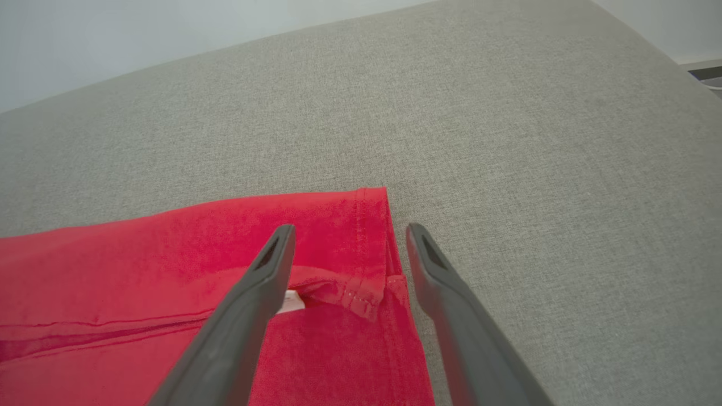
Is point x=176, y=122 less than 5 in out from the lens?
No
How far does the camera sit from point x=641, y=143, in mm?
Roughly 183 mm
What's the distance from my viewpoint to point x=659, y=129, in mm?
Roughly 189 mm
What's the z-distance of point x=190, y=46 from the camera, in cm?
Roughly 45.7 cm
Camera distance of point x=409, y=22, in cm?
Roughly 29.6 cm
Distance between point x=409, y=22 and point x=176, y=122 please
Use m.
Roughly 0.254 m
